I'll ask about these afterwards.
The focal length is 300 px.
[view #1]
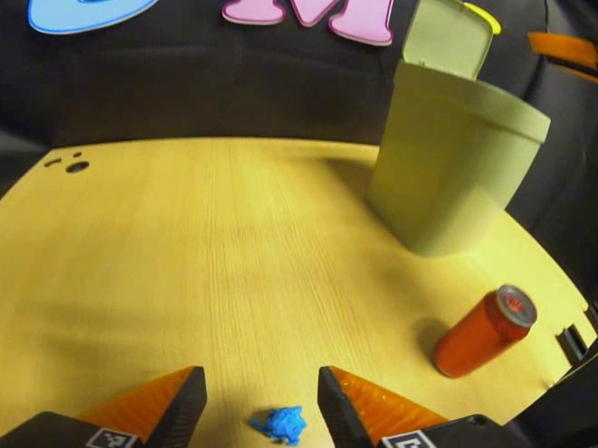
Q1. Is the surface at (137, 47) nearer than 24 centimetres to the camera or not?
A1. nope

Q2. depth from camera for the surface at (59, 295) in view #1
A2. approx. 22.2 centimetres

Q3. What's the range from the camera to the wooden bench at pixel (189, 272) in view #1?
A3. approx. 29.2 centimetres

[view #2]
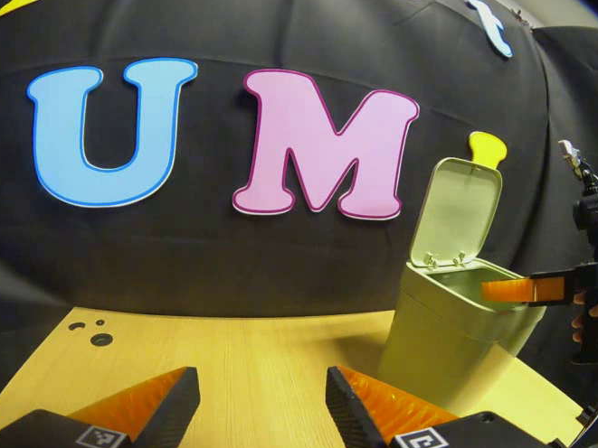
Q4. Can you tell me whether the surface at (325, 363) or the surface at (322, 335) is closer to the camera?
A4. the surface at (325, 363)

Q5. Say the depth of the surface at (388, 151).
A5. approx. 54.6 centimetres

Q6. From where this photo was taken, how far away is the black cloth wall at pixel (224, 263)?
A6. approx. 55.4 centimetres

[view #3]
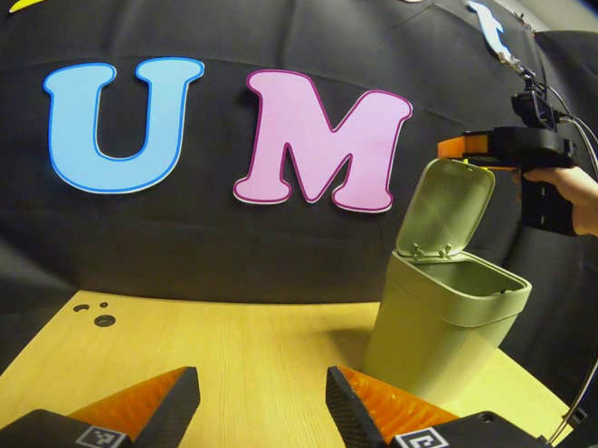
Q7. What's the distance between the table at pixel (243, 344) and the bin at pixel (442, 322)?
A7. approx. 38.8 centimetres

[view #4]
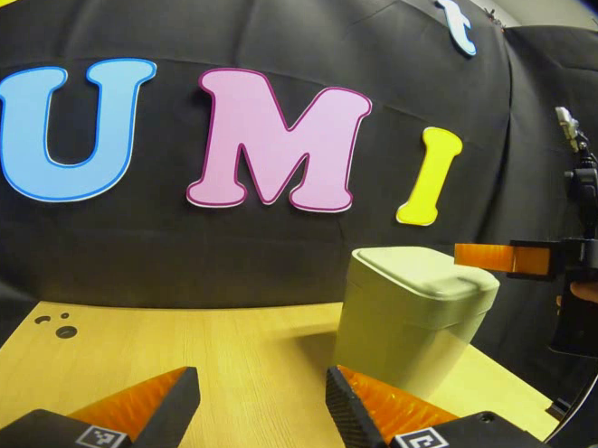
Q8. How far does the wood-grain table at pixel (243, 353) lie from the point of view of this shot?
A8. approx. 50.7 centimetres

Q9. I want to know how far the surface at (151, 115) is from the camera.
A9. approx. 43.4 centimetres

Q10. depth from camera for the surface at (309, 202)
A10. approx. 60.2 centimetres

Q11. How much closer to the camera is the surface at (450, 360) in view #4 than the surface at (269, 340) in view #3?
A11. 19.4 centimetres

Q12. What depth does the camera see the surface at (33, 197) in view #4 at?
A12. approx. 38.2 centimetres

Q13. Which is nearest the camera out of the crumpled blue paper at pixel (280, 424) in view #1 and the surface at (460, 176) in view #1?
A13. the crumpled blue paper at pixel (280, 424) in view #1

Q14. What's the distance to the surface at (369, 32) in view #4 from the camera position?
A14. approx. 50.8 centimetres

